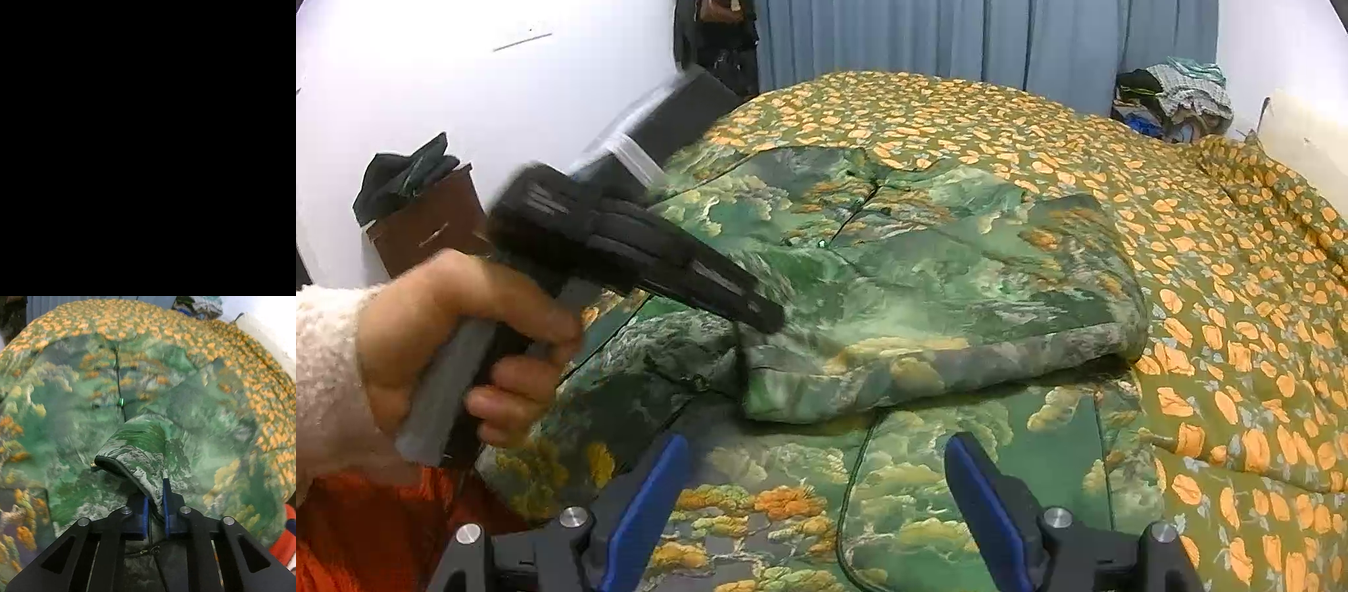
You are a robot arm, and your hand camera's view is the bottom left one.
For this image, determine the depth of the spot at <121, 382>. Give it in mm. 234 millimeters
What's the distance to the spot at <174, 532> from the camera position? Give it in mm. 61 millimeters
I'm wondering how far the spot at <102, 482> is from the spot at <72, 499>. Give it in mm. 39 millimeters
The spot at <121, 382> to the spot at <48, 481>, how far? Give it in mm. 196 millimeters
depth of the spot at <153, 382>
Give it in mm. 248 millimeters
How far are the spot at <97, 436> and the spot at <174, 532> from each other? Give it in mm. 145 millimeters
